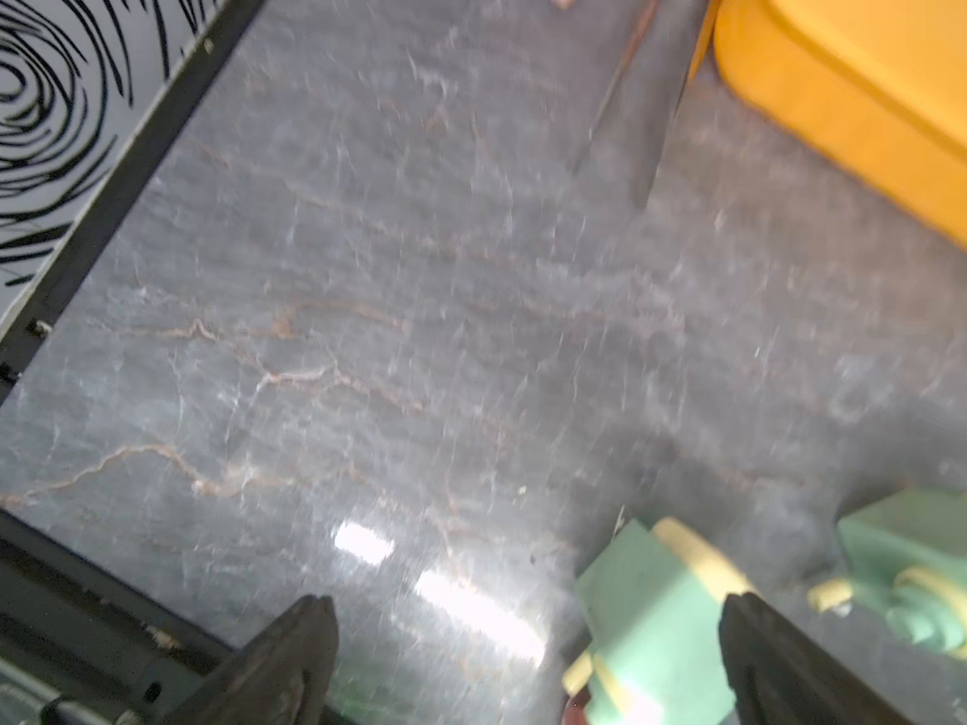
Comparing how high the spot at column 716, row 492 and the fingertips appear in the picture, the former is higher.
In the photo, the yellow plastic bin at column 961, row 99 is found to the right of the gripper.
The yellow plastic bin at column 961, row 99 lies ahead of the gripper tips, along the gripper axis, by 16.3 cm.
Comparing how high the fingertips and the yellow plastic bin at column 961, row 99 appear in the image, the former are lower.
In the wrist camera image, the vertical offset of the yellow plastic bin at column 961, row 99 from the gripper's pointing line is 10.9 cm up.
